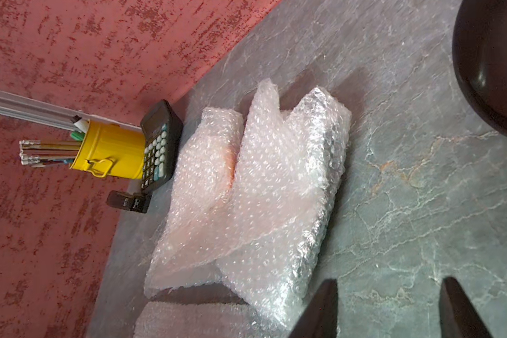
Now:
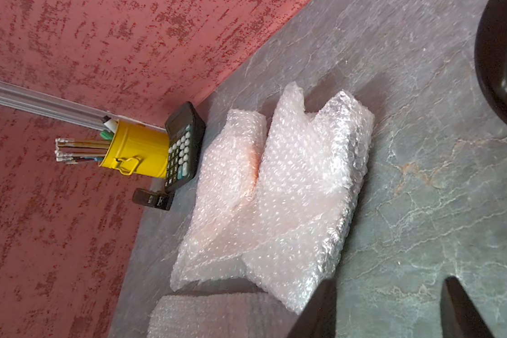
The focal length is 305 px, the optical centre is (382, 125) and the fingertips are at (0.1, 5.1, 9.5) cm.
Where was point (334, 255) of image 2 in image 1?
[310, 258]
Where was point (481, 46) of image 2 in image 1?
[459, 40]
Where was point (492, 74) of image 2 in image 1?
[469, 68]
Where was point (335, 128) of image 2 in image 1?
[309, 126]
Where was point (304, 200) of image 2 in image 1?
[279, 202]
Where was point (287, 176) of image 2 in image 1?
[263, 176]
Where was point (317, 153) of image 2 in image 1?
[292, 153]
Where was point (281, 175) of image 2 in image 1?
[256, 175]
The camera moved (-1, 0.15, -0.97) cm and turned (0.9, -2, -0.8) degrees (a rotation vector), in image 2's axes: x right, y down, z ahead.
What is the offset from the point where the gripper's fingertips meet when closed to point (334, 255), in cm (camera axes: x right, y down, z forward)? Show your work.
Same point in image 1: (310, 258)
Lens distortion: small
Without the rotation = (310, 258) rotated by (-0.9, 2, 0.8) degrees = (319, 262)
Parallax in x = 319 - 334 = -15 px
Pixels from centre = 319 - 382 = -63 px
Depth = (focal length * move right - pixels from centre * move ahead) / parallax = (305 * (-1) - (-63) * (-0.97)) / (-15) = (-305 - 61.11) / (-15) = -366.11 / (-15) = 24.4 cm
Right of the camera ~ -3.9 cm
Down from the camera ~ 9.7 cm
From the fingertips = (right, down, depth) - fingertips = (-3.9, 9.7, 24.4) - (0.1, 5.1, 9.5) = (-4.0, 4.6, 14.9) cm
Would closing now pinch that exact spot? no
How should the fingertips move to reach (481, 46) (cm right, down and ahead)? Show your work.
Same point in image 1: (459, 40)
Lens distortion: small
Without the rotation = (459, 40) rotated by (-0.9, 2, 0.8) degrees = (471, 46)
Parallax in x = 471 - 481 = -10 px
Pixels from centre = 471 - 382 = 89 px
Depth = (focal length * move right - pixels from centre * move ahead) / parallax = (305 * (-1) - 89 * (-0.97)) / (-10) = (-305 - (-86.33)) / (-10) = -218.67 / (-10) = 21.9 cm
Right of the camera ~ 7.1 cm
Down from the camera ~ -5.3 cm
From the fingertips = (right, down, depth) - fingertips = (7.1, -5.3, 21.9) - (0.1, 5.1, 9.5) = (7.0, -10.4, 12.4) cm
Would closing now pinch that exact spot? no
